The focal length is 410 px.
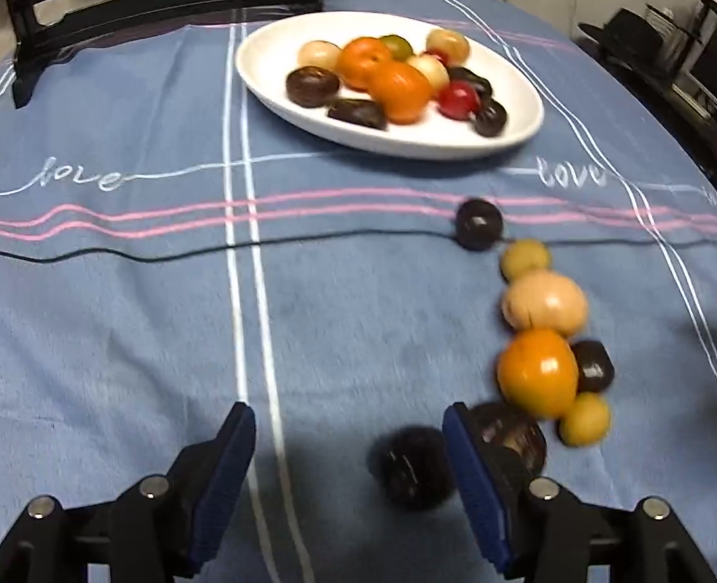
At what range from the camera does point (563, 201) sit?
0.267m

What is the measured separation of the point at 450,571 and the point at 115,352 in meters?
0.175

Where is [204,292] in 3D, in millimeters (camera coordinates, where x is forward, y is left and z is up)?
(191, 77, 0)

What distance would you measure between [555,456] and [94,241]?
0.267 metres

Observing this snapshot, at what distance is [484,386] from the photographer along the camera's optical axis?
0.604 ft

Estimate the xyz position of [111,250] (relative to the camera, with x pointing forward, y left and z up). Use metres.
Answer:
(0.190, 0.135, 0.024)

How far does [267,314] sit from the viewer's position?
0.623ft

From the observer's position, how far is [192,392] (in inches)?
6.40

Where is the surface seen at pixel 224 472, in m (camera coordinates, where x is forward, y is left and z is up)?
(0.085, 0.032, -0.043)

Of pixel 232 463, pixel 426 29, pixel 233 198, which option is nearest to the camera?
pixel 232 463

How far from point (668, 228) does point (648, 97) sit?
0.952m

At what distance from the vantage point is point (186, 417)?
0.153m

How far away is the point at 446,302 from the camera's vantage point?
208mm

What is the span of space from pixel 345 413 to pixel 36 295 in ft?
0.578

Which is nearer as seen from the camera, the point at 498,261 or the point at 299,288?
the point at 299,288

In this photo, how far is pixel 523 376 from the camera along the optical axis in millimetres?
163

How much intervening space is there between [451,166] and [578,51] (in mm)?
446

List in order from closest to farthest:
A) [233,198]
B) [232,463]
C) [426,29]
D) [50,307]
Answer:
1. [232,463]
2. [50,307]
3. [233,198]
4. [426,29]

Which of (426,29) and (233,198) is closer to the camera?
(233,198)

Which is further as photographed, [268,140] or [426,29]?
[426,29]

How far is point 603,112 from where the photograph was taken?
36.0cm

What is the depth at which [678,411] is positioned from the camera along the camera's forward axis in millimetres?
183

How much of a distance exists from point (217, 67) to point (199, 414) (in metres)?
0.310
